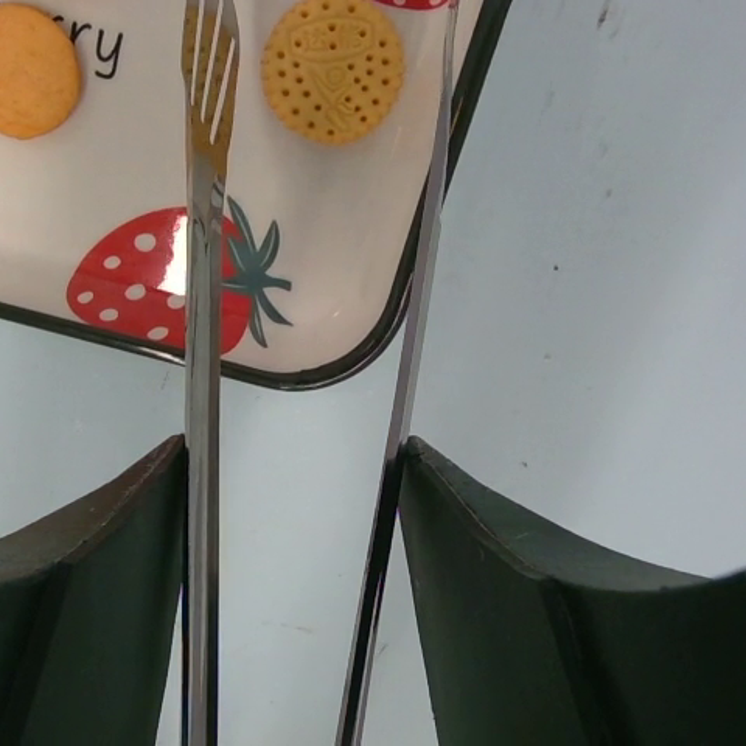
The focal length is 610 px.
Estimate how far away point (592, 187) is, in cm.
23.0
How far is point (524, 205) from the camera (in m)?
0.233
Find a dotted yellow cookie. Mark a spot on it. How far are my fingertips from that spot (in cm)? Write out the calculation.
Where the fingertips would meet: at (294, 445), depth ≈ 14.9 cm
Dotted yellow cookie: at (331, 61), depth ≈ 20.7 cm
Ahead = object depth − fingertip depth = 20.7 − 14.9 = 5.8 cm
Right of the fingertips ≈ 1.2 cm
Down from the fingertips ≈ -12.5 cm
Total distance = √(ahead² + right² + down²) = √(5.8² + 1.2² + (-12.5)²) = 13.8 cm
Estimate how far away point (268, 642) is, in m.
0.304
